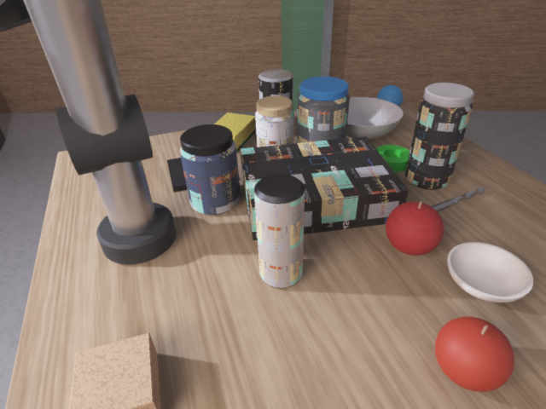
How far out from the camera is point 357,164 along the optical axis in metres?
0.570

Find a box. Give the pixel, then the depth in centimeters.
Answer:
[329,181], 53.5 centimeters

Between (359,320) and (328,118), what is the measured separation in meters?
0.338

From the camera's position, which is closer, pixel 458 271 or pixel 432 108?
pixel 458 271

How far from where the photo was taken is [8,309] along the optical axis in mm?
1516

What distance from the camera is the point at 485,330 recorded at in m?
0.326

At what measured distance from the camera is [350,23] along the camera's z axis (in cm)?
261.5

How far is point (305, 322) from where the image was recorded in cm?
41.6

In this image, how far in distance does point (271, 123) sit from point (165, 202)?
0.214 metres

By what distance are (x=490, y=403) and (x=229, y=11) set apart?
2.771 m

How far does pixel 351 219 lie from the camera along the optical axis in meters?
0.529

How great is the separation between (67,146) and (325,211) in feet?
1.035

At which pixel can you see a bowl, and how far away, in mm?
(489, 272), 461 mm

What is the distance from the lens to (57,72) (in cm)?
34.3

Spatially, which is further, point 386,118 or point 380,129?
point 386,118

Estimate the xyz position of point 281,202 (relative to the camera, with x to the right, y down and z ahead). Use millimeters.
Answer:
(9, -2, 375)

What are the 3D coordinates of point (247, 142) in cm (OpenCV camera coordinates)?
(-5.1, -12.4, 76.1)

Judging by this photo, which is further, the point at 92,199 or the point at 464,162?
the point at 464,162

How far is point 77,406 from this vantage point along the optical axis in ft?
1.029
